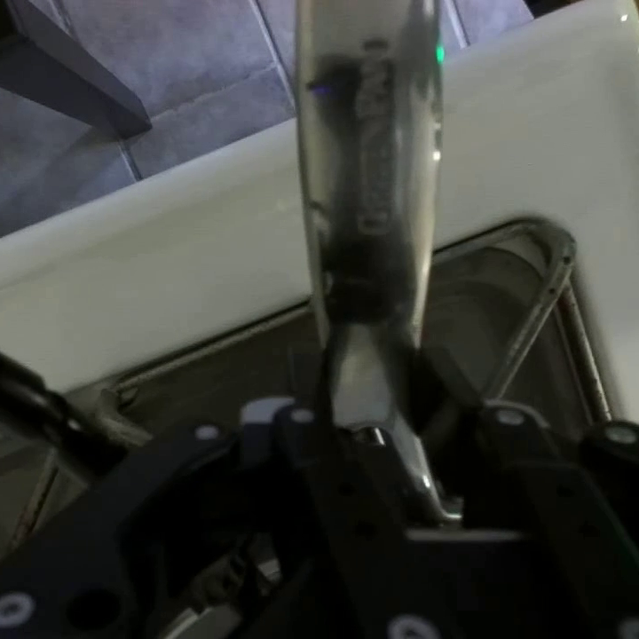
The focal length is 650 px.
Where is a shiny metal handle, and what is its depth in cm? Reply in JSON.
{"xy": [368, 82], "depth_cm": 12.6}
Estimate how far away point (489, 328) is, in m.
0.297
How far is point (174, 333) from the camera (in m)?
0.283
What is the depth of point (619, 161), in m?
0.269
